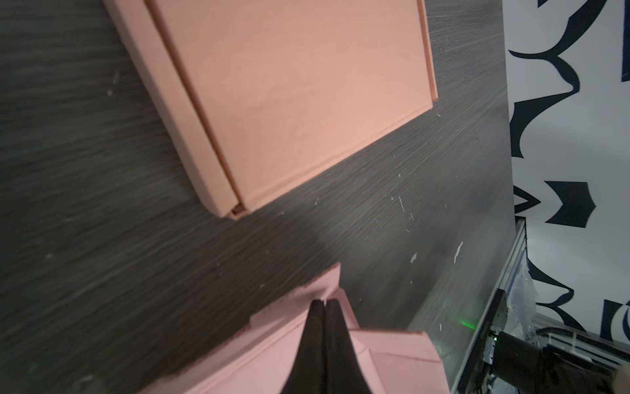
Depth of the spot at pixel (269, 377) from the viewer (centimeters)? 12.4 centimeters
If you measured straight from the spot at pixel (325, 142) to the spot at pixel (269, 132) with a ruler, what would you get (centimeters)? 2.5 centimeters
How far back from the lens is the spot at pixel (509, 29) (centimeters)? 41.4 centimeters
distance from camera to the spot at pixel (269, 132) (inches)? 2.9 inches
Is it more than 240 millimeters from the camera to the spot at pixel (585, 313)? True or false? True
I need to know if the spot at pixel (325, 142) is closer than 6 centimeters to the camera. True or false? False
